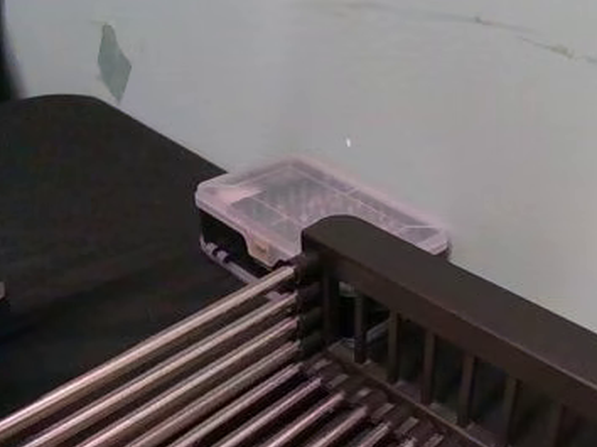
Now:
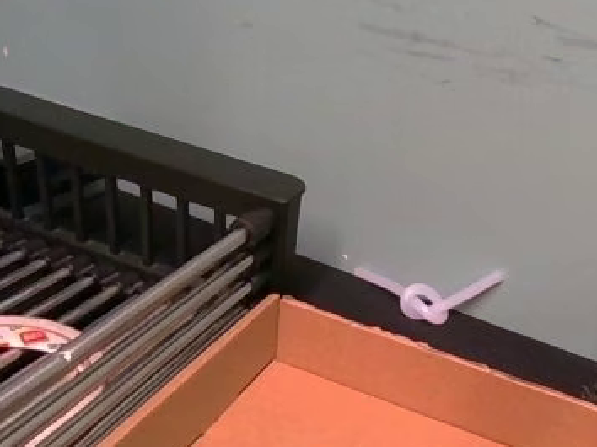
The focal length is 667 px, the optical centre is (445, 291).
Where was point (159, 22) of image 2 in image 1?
[523, 135]
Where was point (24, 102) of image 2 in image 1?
[380, 242]
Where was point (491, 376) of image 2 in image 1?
out of view
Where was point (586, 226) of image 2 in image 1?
out of view
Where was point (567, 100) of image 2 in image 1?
out of view
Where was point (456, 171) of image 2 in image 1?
out of view
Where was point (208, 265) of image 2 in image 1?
out of view
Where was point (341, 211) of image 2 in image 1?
out of view
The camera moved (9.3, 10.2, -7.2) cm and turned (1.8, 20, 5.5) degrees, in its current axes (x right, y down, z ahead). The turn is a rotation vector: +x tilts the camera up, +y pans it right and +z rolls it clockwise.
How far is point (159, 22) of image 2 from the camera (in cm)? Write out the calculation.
Match in image 1: (523, 135)
Lens distortion: small
Without the rotation = (523, 135) rotated by (-1.8, -20, -5.5) degrees = (273, 158)
Shift in y = 158 − 22 = 136 px
Pixels from centre = 158 − 291 = -133 px
Depth = (focal length × move down − pixels from centre × move ahead) ÷ shift = (667 × 10.2 − (-133) × (-7.2)) ÷ 136 = (6803.4 − 957.6) ÷ 136 = 5845.8 ÷ 136 = 43.0 cm
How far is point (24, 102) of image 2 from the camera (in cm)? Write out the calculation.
Match in image 1: (380, 242)
Lens distortion: too large to triangulate
Estimated depth ≈ 37.4 cm
